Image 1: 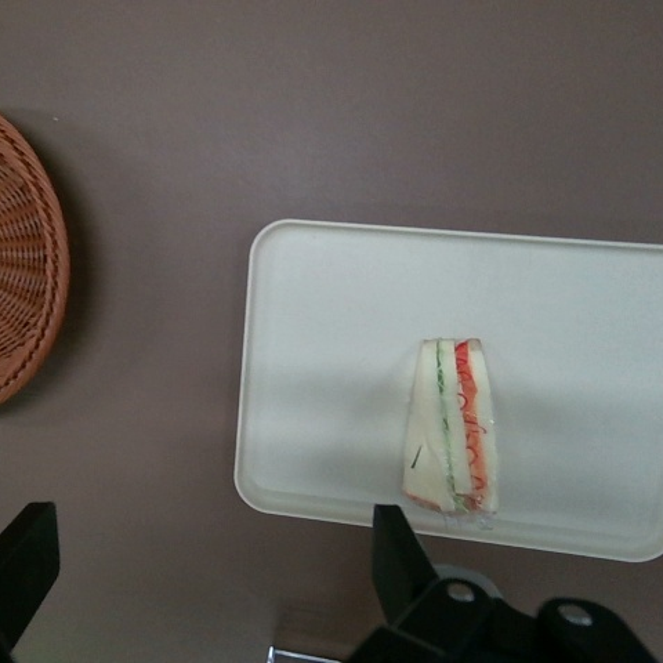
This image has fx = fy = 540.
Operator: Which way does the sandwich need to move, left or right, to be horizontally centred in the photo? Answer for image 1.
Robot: left
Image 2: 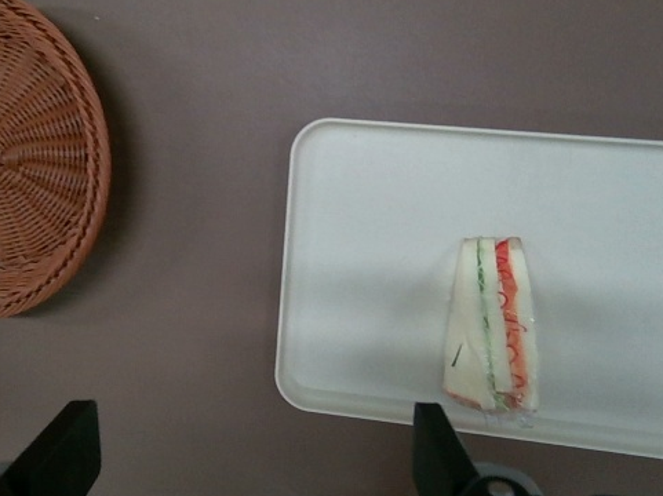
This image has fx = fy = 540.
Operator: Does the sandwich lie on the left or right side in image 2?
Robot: right
